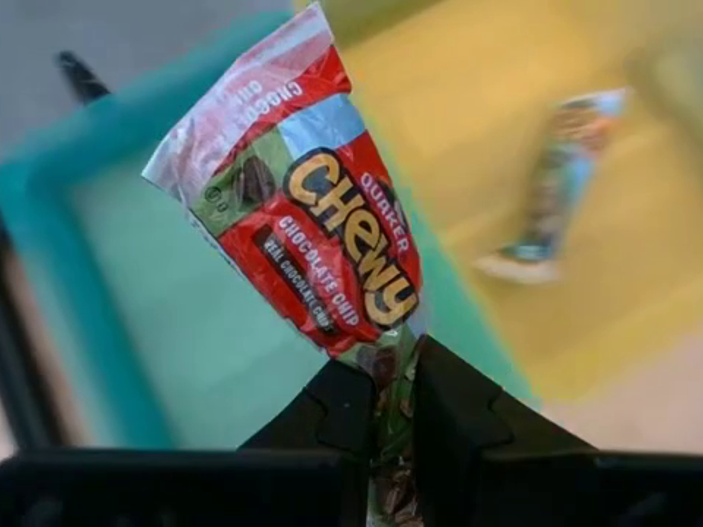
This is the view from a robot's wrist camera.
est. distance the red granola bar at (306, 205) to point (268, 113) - 17 mm
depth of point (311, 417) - 66 mm
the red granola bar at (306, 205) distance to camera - 78 mm
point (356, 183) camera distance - 79 mm
